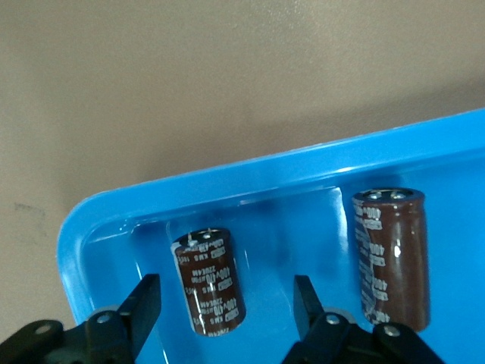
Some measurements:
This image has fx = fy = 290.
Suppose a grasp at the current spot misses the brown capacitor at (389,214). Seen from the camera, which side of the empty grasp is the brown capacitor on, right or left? right
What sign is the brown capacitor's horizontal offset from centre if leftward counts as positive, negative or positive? negative
